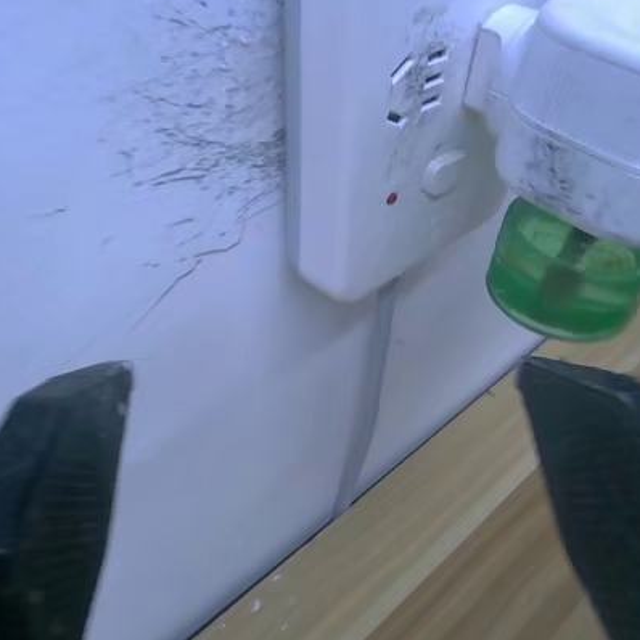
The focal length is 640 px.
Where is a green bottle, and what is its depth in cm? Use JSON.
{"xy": [568, 285], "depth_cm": 17.2}
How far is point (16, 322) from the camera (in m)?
0.152
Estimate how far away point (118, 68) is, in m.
0.132
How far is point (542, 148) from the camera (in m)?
0.144
